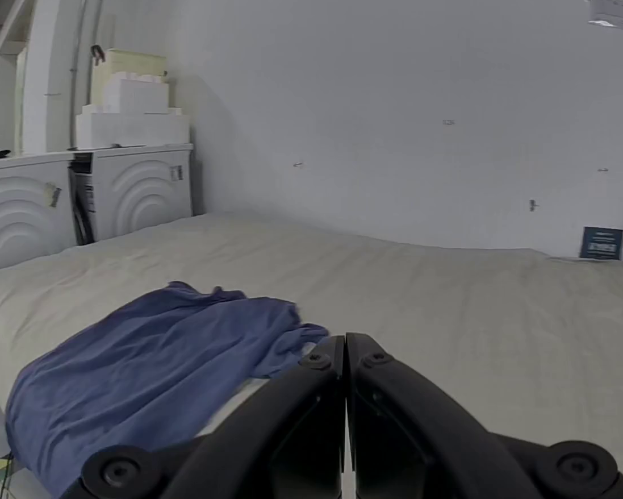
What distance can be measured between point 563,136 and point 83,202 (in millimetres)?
1888

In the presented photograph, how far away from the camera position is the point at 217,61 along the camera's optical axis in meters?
1.470

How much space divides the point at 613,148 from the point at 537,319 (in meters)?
0.778

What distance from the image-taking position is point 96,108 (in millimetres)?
1102

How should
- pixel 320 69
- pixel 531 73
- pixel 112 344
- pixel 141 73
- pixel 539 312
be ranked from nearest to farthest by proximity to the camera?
pixel 112 344
pixel 539 312
pixel 531 73
pixel 320 69
pixel 141 73

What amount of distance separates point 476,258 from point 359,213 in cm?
52.6

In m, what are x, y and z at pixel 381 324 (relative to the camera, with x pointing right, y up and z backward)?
(0.138, -0.154, -0.639)

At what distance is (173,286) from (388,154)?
35.51 inches

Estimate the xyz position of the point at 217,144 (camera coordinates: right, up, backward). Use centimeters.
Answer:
(-50.8, 53.7, -160.2)

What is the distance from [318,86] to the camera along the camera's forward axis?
1245 mm

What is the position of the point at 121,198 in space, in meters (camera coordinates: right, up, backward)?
(-0.821, 0.187, -1.239)

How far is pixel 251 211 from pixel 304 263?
29.04 inches

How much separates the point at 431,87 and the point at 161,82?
1.247 m

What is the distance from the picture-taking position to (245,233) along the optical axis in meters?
1.245

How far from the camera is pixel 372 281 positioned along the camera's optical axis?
0.841 meters

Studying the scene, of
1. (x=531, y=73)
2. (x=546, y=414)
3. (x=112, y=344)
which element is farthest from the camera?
(x=531, y=73)

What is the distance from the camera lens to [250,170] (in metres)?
1.538

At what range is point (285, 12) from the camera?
121.0 cm

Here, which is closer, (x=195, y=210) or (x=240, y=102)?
(x=240, y=102)

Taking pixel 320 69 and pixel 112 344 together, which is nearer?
pixel 112 344

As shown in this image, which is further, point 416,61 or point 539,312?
point 416,61

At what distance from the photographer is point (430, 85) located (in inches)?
40.52

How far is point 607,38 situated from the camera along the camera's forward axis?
630 mm
